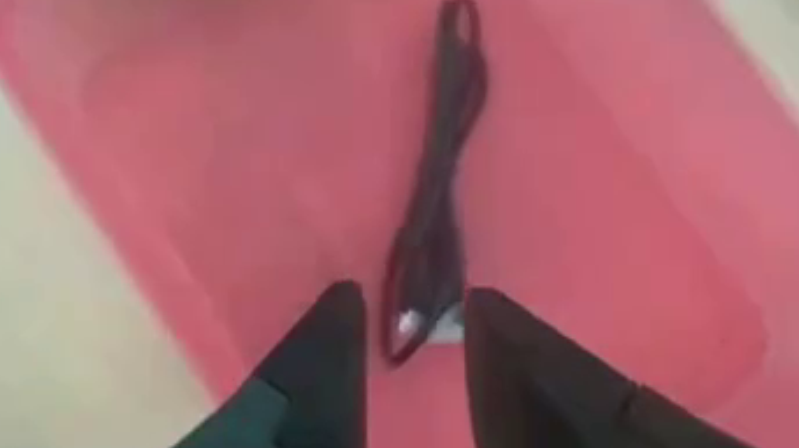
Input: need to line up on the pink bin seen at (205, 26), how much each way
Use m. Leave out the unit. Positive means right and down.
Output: (-0.064, -0.018)
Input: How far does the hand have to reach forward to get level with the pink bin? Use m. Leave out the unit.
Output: 0.179
